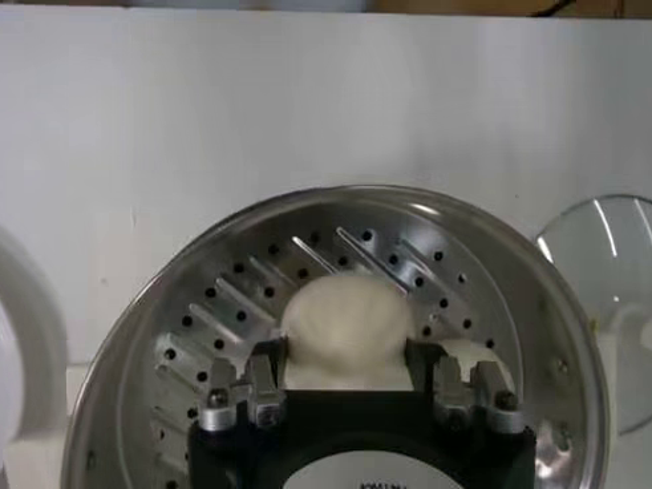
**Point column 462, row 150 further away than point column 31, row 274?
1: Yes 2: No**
1

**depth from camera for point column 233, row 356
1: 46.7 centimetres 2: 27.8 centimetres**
2

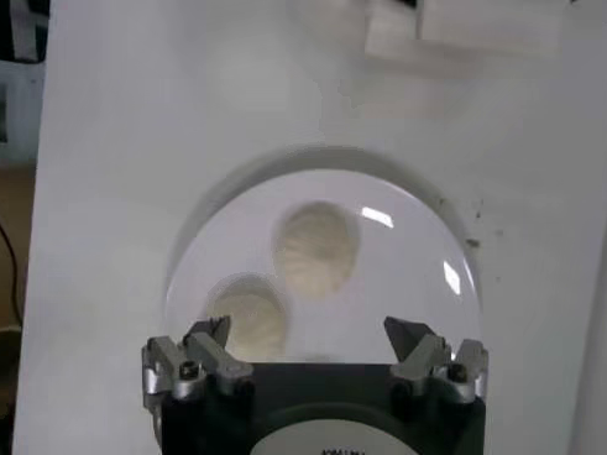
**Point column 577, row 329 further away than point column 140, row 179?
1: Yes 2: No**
1

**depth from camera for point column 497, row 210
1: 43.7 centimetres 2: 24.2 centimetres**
1

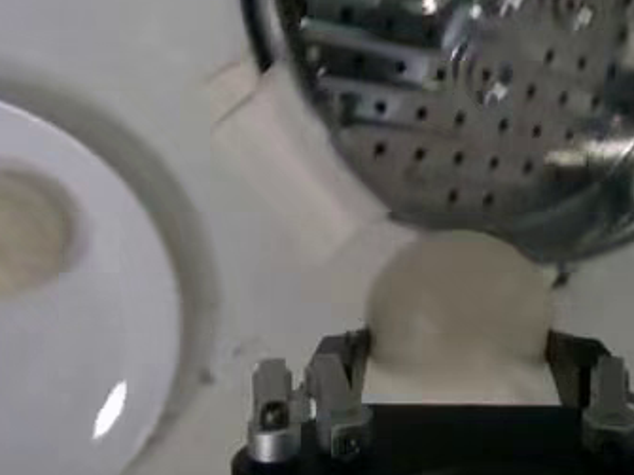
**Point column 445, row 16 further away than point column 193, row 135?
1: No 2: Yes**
1

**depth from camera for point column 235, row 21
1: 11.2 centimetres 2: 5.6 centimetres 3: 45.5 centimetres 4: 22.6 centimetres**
3

